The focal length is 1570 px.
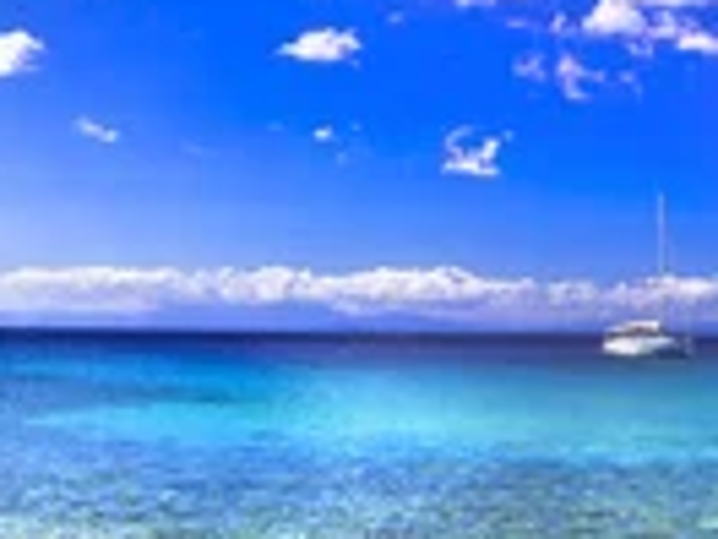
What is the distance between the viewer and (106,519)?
31.7 m

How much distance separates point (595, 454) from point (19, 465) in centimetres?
1525

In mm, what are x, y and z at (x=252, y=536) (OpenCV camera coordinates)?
(-1690, 4703, 28711)

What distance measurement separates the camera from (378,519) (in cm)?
3087

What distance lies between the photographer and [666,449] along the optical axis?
150 ft

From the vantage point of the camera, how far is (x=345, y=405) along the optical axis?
248ft

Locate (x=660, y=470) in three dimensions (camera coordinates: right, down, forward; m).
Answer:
(7.57, 5.08, 38.90)

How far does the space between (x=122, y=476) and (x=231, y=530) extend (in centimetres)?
1169

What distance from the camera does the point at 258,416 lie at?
66996 millimetres

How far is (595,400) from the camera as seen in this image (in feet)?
249

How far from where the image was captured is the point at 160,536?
29006 millimetres

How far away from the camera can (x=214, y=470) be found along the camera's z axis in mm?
41736

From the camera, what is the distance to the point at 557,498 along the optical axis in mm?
33730

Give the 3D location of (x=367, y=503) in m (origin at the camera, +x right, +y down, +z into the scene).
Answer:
(0.31, 4.92, 33.70)
